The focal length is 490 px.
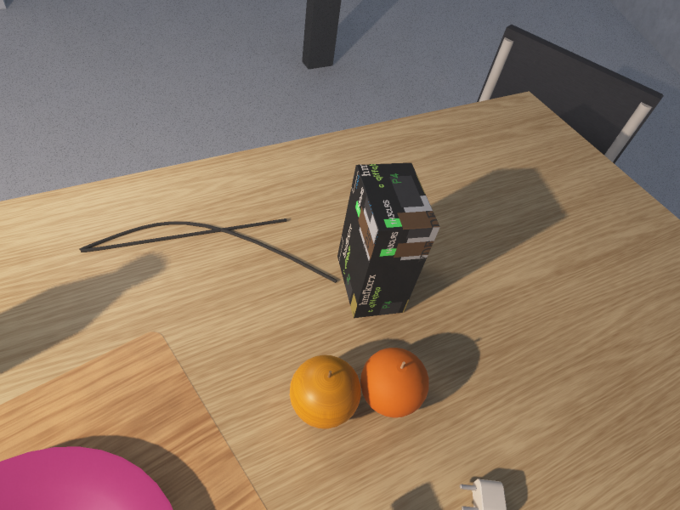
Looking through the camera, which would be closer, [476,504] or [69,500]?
[69,500]

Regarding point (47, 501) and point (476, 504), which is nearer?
point (47, 501)

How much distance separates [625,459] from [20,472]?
577 millimetres

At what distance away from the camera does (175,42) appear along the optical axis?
8.551ft

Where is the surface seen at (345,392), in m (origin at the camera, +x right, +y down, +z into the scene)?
(0.005, 0.127, 0.457)

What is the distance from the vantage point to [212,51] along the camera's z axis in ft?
8.53

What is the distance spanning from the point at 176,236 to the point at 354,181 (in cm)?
24.4

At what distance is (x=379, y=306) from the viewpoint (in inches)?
22.45

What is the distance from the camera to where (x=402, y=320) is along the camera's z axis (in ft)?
1.93

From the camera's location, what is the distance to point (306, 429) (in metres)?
0.49

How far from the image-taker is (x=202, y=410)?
0.49m

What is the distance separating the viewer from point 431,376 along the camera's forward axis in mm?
546

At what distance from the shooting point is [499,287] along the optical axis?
25.16 inches

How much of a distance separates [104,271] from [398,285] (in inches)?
13.41

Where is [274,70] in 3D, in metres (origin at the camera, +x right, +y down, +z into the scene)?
(-0.338, -0.962, 2.568)

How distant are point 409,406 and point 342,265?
20.3 centimetres

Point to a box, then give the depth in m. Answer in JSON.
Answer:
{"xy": [385, 238], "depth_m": 0.472}
